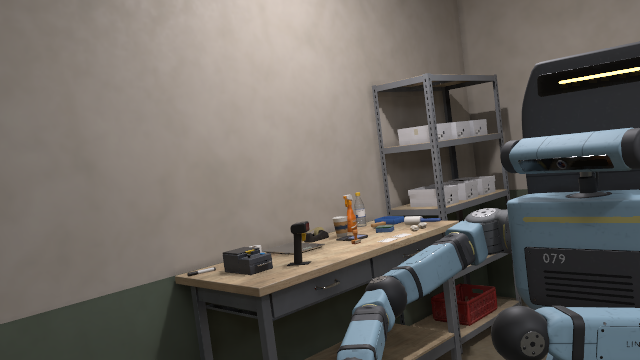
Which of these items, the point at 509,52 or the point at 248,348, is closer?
the point at 248,348

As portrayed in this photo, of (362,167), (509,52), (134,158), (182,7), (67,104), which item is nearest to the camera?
(67,104)

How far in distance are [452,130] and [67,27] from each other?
2.44 meters

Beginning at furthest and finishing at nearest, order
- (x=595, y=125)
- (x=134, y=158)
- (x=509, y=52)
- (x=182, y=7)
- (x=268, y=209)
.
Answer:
(x=509, y=52)
(x=268, y=209)
(x=182, y=7)
(x=134, y=158)
(x=595, y=125)

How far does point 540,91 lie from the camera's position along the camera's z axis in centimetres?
152.4

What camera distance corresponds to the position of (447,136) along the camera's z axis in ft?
11.99

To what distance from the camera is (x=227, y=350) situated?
282.9cm

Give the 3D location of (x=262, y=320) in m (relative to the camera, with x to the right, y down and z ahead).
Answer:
(-0.236, 0.577, 2.266)

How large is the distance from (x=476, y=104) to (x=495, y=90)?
0.51 m

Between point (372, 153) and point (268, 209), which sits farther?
point (372, 153)

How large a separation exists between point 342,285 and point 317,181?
909mm

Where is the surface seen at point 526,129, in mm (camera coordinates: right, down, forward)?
(583, -143, 1557)

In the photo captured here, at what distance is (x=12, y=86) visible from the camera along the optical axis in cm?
219.0

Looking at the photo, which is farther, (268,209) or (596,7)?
(596,7)

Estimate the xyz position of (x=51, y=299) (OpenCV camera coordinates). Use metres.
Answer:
(-1.096, 0.488, 2.252)

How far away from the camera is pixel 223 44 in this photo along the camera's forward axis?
2914 mm

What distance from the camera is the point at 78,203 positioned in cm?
234.7

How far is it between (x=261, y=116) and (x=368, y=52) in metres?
1.07

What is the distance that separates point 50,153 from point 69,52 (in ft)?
1.45

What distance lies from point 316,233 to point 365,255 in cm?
57.8

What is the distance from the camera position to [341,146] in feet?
11.53

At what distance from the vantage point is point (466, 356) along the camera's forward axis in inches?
137.42

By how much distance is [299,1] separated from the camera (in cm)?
331.9
